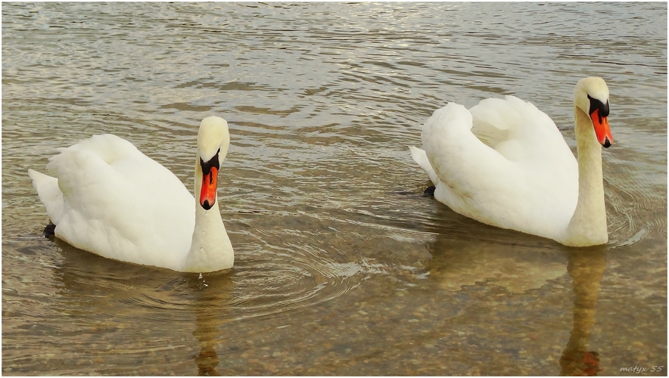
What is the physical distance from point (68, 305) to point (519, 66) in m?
8.88

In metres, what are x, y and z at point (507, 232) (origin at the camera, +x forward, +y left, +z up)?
(7.09, -1.50, -0.38)

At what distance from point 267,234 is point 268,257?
463mm

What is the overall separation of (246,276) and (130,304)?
90 cm

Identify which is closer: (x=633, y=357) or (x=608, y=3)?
(x=633, y=357)

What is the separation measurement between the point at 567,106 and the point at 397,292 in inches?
227

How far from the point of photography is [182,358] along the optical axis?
502cm

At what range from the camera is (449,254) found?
6.76 metres

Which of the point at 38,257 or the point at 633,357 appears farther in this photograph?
the point at 38,257

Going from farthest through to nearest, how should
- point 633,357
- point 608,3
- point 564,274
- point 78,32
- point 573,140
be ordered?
point 608,3 > point 78,32 > point 573,140 > point 564,274 > point 633,357

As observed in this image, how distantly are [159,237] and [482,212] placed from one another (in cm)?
280

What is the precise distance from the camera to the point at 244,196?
7.78 meters

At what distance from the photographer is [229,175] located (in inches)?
328

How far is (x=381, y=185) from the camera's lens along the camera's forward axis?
26.9 feet

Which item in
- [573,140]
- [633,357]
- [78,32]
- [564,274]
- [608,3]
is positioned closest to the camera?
[633,357]

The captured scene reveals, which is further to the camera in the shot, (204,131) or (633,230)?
(633,230)

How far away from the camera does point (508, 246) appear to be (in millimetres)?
6855

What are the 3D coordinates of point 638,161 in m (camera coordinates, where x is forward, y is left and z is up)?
(8.72, -3.23, 0.29)

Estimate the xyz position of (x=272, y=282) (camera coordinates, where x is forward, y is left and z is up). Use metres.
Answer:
(6.06, 0.46, -0.69)

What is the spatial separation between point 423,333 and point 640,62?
897 centimetres

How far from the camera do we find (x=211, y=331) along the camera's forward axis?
210 inches

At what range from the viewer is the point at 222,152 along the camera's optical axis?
18.4 feet

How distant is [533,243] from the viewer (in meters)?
6.88
